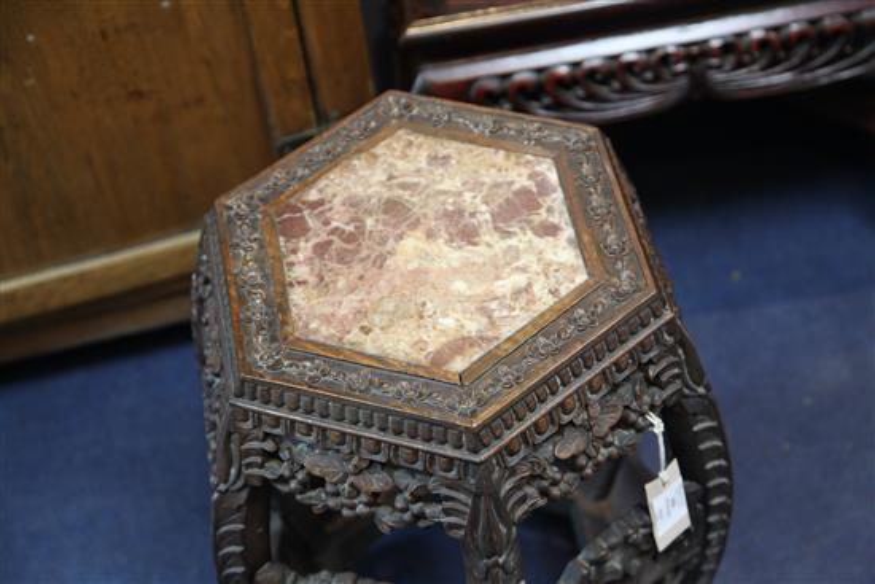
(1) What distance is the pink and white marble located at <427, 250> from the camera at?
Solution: roughly 1.41m
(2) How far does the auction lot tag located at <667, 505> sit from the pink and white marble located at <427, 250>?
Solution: roughly 0.28m
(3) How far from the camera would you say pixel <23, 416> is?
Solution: roughly 1.85m
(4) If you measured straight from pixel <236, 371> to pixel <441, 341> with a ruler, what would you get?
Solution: roughly 0.15m
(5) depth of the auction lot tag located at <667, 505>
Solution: roughly 1.46m
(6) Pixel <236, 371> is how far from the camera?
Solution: roughly 1.35m
